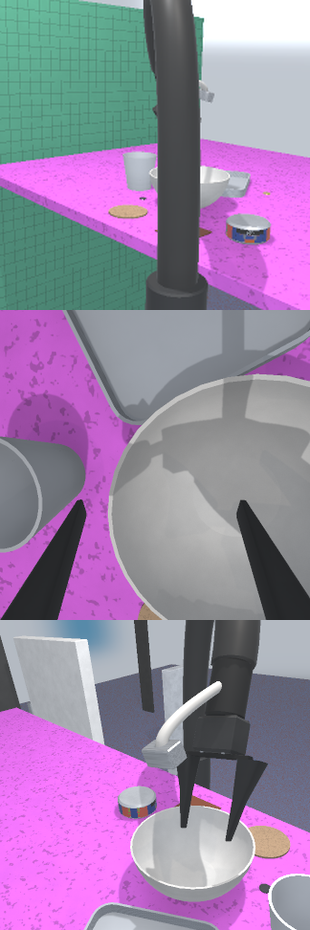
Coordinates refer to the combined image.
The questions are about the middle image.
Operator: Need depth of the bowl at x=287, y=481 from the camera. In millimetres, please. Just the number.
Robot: 223
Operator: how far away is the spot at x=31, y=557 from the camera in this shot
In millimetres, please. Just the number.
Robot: 303
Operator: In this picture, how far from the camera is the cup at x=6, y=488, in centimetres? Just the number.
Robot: 24.9
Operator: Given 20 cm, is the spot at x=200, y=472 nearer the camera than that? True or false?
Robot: false
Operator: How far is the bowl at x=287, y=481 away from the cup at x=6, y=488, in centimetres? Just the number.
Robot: 26.1
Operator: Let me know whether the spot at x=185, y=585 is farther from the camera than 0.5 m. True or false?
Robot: false
